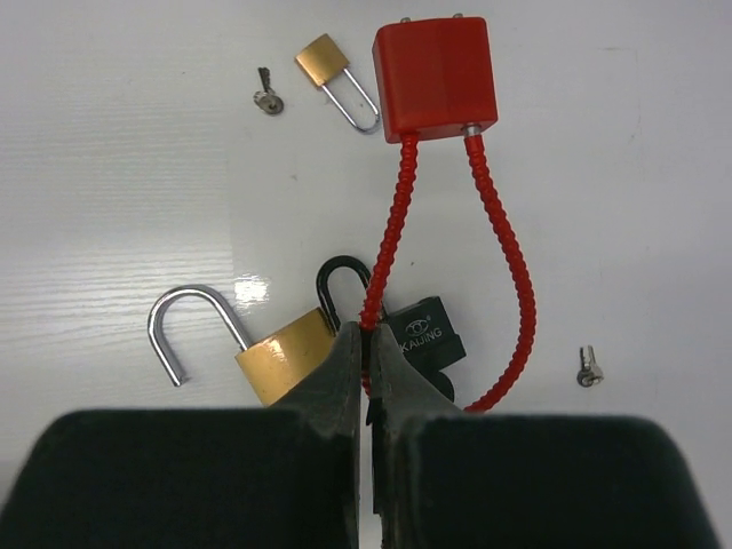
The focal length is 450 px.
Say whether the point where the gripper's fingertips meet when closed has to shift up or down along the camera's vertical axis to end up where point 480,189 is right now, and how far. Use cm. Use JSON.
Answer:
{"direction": "up", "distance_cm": 4.6}

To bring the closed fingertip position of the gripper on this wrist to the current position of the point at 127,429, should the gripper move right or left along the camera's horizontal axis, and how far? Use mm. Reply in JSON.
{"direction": "left", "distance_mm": 18}

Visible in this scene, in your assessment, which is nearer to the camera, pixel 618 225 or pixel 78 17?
pixel 78 17

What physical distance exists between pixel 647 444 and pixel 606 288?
38.0cm

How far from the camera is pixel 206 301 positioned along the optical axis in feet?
1.011

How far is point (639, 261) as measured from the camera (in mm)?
375

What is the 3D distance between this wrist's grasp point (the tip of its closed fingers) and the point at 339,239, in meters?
0.184

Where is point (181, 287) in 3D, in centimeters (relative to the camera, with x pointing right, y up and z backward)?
(-12.8, -0.5, -30.3)

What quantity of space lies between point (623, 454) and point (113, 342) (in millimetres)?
327

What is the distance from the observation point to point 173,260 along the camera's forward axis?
304 millimetres

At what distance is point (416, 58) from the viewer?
12.5 cm

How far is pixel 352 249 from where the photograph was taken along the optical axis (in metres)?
0.328

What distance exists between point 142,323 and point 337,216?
0.501 feet

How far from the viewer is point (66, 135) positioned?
0.953 feet

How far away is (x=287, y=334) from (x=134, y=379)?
10.8 centimetres

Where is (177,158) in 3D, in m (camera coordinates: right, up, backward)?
(-0.131, 0.083, -0.304)

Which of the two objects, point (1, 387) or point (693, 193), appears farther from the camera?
point (693, 193)

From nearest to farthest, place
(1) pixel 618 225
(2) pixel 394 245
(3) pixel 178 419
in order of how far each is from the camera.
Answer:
(3) pixel 178 419
(2) pixel 394 245
(1) pixel 618 225

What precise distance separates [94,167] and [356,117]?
182 millimetres

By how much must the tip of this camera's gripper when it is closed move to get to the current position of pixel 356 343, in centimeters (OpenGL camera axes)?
(-0.3, 0.1, 2.6)

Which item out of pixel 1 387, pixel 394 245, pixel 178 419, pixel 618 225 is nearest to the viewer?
pixel 178 419

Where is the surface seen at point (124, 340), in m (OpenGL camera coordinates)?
(-0.165, -0.041, -0.298)

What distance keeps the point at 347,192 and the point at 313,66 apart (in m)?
0.089

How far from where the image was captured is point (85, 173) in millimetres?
293

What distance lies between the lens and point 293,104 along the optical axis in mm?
318

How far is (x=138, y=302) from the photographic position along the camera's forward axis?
0.984 feet
